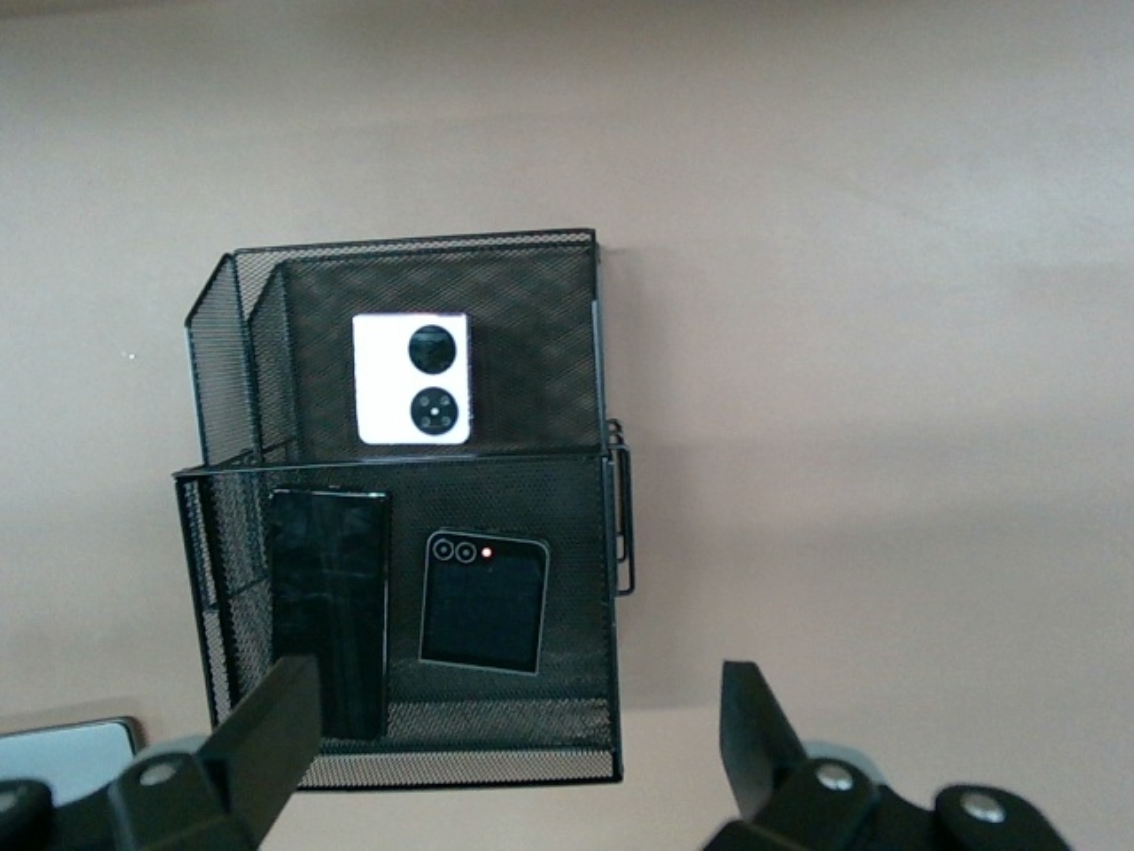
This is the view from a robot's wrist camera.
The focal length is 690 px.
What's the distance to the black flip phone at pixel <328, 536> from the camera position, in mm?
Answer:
Approximately 409 mm.
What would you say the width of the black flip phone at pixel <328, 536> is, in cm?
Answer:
Approximately 6.9 cm.
